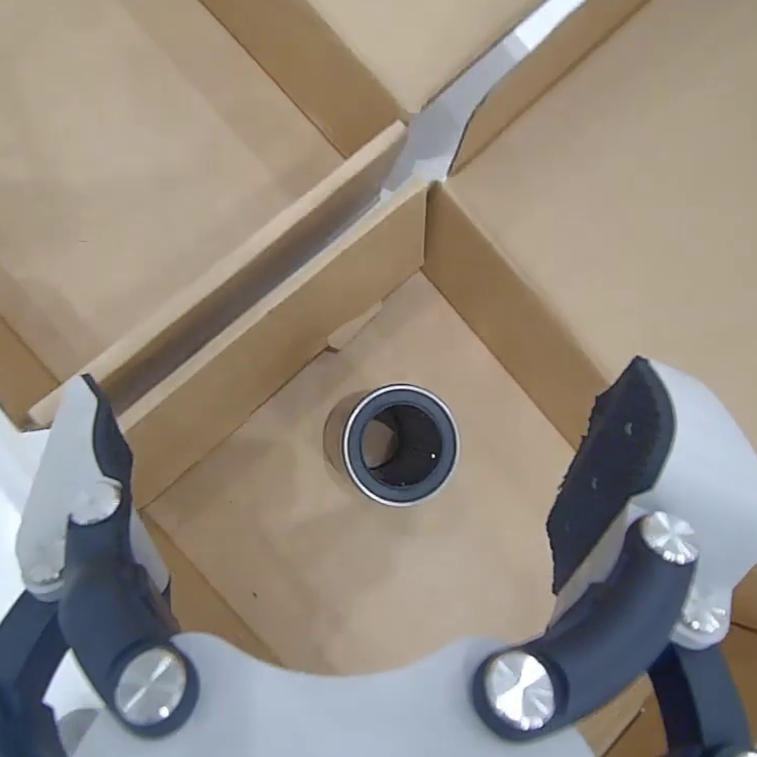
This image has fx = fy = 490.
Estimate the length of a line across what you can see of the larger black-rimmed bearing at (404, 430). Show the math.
Real span ≈ 4.9 cm
Opposite edges: (354, 484), (436, 397)
Span in pixels = √((436 - 354)² + (484 - 397)²) = 120 px
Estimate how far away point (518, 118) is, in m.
0.203
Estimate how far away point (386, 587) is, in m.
0.262
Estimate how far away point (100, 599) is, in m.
0.070
